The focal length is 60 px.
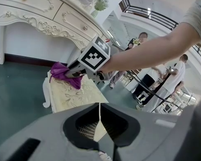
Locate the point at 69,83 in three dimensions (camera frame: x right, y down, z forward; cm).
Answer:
(-13.7, 1.5, 25.9)

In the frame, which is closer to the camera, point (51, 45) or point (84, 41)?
point (84, 41)

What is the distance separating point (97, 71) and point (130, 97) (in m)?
1.989

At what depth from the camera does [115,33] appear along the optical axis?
4.038 metres

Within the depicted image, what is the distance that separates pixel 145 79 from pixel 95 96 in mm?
2113

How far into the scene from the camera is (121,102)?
4.428ft

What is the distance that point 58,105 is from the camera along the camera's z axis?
174 mm

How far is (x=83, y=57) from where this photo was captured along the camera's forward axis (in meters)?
0.154

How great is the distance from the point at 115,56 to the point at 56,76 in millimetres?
231

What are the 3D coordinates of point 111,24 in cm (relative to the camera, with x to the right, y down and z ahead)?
(84.0, -397.3, 341.7)

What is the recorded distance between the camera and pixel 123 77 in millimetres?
3507

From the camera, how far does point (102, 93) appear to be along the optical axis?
3.841ft

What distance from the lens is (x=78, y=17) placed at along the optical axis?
0.853 ft

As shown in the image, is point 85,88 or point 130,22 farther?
point 130,22

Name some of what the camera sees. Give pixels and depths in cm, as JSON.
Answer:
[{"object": "seat", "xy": [72, 94], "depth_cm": 23.1}, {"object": "cloth", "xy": [63, 72], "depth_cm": 22.4}]

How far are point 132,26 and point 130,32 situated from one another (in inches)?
48.77

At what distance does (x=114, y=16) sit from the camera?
2.154 metres

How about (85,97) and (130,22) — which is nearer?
(85,97)
